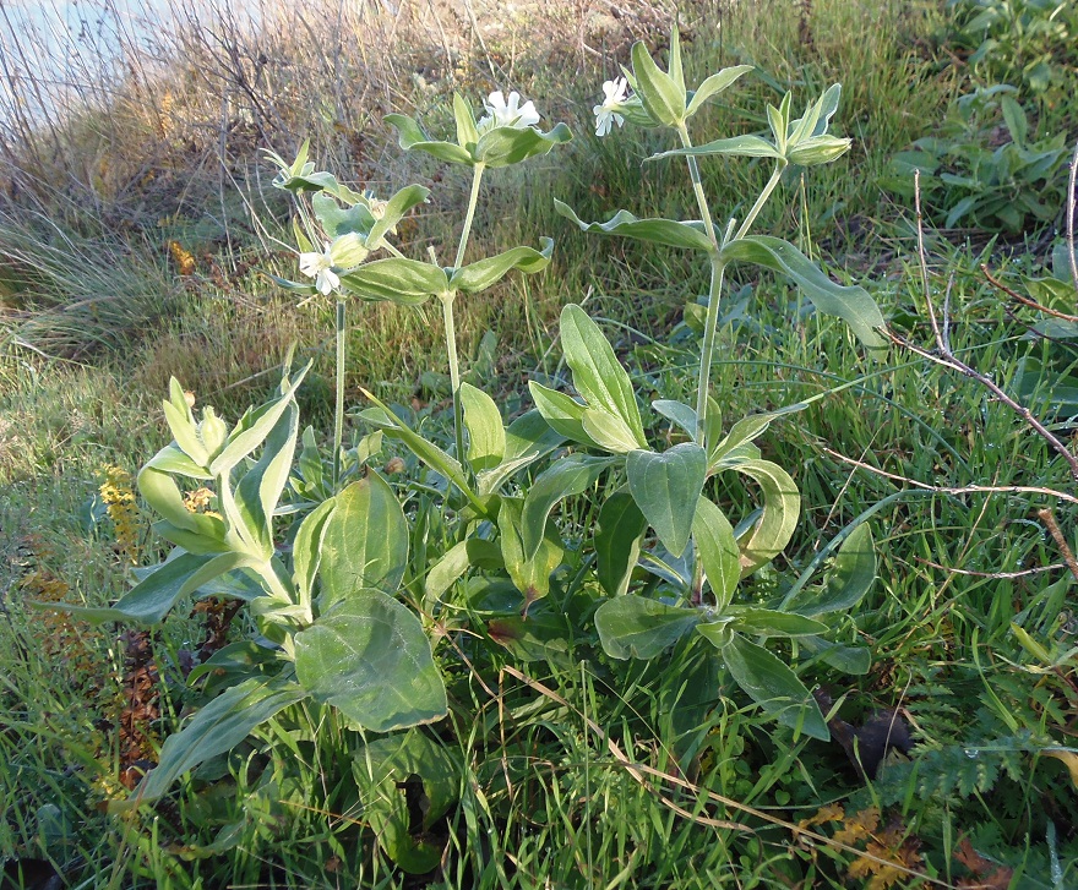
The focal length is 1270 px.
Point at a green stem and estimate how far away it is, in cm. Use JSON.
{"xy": [712, 293], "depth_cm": 74.1}
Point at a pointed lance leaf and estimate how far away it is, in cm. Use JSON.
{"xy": [814, 284], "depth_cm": 70.7}
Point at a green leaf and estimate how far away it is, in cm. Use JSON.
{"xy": [212, 733], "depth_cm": 68.1}
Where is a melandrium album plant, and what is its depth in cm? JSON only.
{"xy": [494, 479], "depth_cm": 77.4}
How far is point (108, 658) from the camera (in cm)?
88.6
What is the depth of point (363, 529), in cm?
75.0
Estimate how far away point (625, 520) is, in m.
0.753
